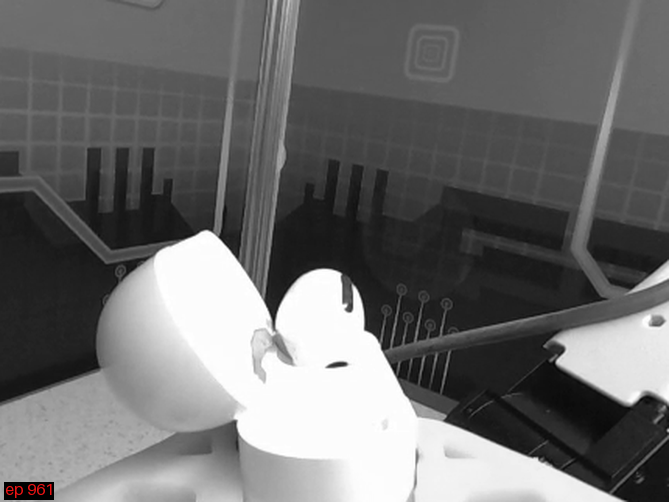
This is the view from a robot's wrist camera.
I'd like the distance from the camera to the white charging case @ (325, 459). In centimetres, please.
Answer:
Roughly 6.2 cm.
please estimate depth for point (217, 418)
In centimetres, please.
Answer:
Estimated at 7.0 cm.
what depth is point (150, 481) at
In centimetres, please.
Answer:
Roughly 7.0 cm.
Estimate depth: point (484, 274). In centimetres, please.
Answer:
It's roughly 84.0 cm from the lens.
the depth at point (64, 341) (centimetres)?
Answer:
About 78.3 cm.
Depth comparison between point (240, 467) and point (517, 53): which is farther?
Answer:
The farther one is point (517, 53).
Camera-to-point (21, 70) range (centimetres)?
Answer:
About 64.7 cm from the camera.
